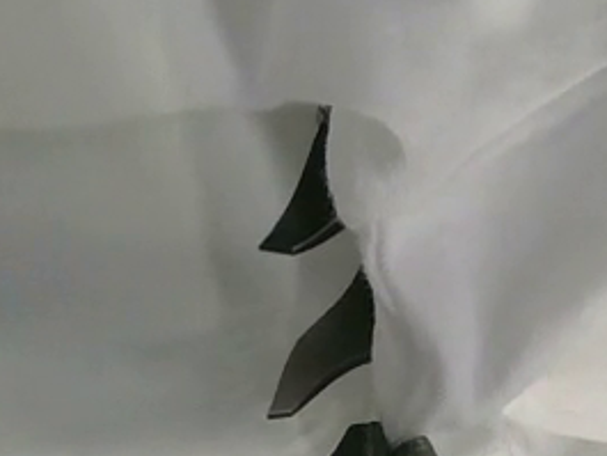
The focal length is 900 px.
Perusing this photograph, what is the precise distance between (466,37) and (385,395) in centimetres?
5.8

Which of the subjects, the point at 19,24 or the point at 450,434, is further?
the point at 450,434

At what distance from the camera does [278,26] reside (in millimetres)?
124

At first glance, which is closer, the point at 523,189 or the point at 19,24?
the point at 19,24

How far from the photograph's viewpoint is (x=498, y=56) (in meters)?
0.14

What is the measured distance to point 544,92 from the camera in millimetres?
145

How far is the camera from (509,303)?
149 millimetres

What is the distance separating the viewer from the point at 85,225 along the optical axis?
128 millimetres

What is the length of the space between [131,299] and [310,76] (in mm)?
42

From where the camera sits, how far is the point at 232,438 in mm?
157

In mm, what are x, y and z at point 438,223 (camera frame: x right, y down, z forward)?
(22, -1, 143)

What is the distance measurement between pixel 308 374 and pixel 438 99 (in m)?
0.06

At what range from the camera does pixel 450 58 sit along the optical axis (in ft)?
0.44

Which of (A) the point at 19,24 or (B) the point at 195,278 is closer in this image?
(A) the point at 19,24

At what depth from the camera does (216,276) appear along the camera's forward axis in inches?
5.56

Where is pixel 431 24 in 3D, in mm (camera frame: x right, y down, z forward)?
(18, -29, 129)

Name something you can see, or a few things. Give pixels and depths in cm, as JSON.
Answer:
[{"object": "white cloth", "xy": [12, 8], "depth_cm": 11.2}]

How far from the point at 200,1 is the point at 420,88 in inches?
1.31
